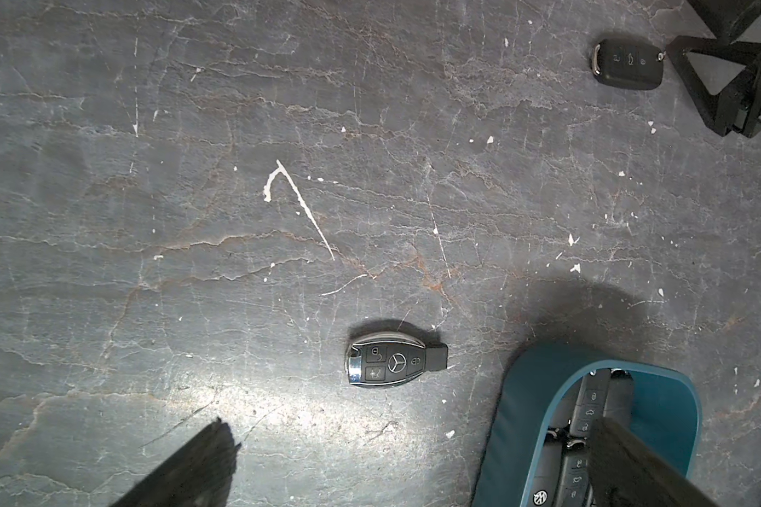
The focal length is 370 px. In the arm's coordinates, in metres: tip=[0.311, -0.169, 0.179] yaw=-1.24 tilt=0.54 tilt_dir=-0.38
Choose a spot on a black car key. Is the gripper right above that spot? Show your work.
Black car key: at (625, 62)
Where the gripper would land: (322, 303)
Error right in the image ~ 0.240 m
Error up in the image ~ 0.169 m
Image right, in the arm's axes = (cos(yaw), sin(yaw)) = (cos(-1.24), sin(-1.24)) = (0.325, -0.946)
Image up, in the arm's axes = (-sin(yaw), cos(yaw)) = (0.946, 0.325)
Move = error right * image right + error up * image up = 0.240 * (0.325, -0.946) + 0.169 * (0.946, 0.325) = (0.238, -0.172) m
Goal = tip + move = (0.311, -0.169) + (0.238, -0.172) = (0.549, -0.341) m
Length of the move = sqrt(0.238**2 + (-0.172)**2) = 0.294 m
Lined up (within 0.02 m)? 0.294 >= 0.02, so no
